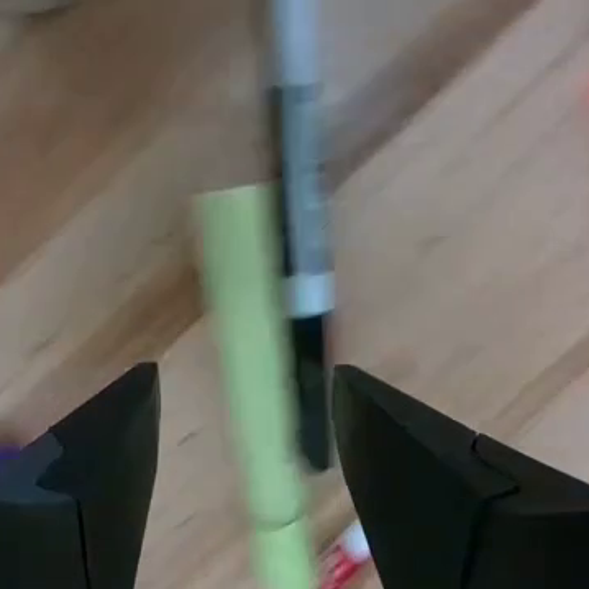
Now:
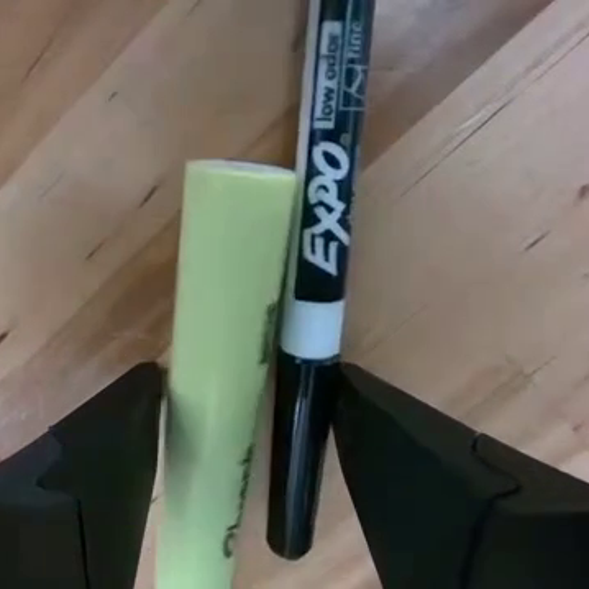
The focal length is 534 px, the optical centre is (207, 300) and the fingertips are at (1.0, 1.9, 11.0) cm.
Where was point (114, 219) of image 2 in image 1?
[137, 255]
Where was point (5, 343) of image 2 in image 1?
[49, 348]
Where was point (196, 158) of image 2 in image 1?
[201, 192]
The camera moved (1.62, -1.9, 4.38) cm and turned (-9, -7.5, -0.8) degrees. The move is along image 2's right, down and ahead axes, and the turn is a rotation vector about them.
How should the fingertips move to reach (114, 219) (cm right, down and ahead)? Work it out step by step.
In image 1: (137, 255)
Lens distortion: small
Corrected for the turn = (137, 255) rotated by (9, 7.5, 0.8) degrees = (208, 169)
Shift in x = 208 − 114 = 94 px
Pixels from centre = 208 − 207 = 1 px
Depth = (focal length × move right − pixels from centre × move ahead) ÷ shift = (534 × 1.62 − 1 × 4.38) ÷ 94 = (865.08 − 4.38) ÷ 94 = 860.7 ÷ 94 = 9.2 cm
Right of the camera = (x − centre x) × depth ÷ focal length = (114 − 207) × 9.2 ÷ 534 = -1.6 cm
Down from the camera = (y − centre y) × depth ÷ focal length = (219 − 300) × 9.2 ÷ 534 = -1.4 cm
From the fingertips = (right, down, depth) − fingertips = (-1.6, -1.4, 9.2) − (1.0, 1.9, 11.0) = (-2.6, -3.3, -1.8) cm
Between the fingers? no
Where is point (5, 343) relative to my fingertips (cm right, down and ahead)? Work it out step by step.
In image 1: (49, 348)
Lens distortion: small
Corrected for the turn = (49, 348) rotated by (9, 7.5, 0.8) degrees = (123, 262)
Shift in x = 123 − 5 = 118 px
Pixels from centre = 123 − 207 = -84 px
Depth = (focal length × move right − pixels from centre × move ahead) ÷ shift = (534 × 1.62 − (-84) × 4.38) ÷ 118 = (865.08 − (-367.92)) ÷ 118 = 1233 ÷ 118 = 10.4 cm
Right of the camera = (x − centre x) × depth ÷ focal length = (5 − 207) × 10.4 ÷ 534 = -3.9 cm
Down from the camera = (y − centre y) × depth ÷ focal length = (343 − 300) × 10.4 ÷ 534 = 0.8 cm
From the fingertips = (right, down, depth) − fingertips = (-3.9, 0.8, 10.4) − (1.0, 1.9, 11.0) = (-4.9, -1.1, -0.6) cm
Between the fingers? maybe
